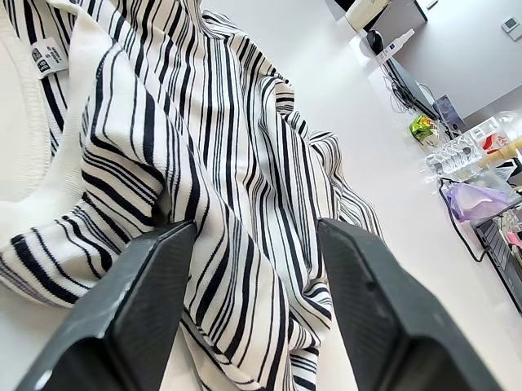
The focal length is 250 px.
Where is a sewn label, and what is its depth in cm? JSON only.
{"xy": [49, 55], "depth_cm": 13.3}
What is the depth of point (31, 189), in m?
0.102
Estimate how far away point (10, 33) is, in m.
0.123
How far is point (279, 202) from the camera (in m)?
0.187
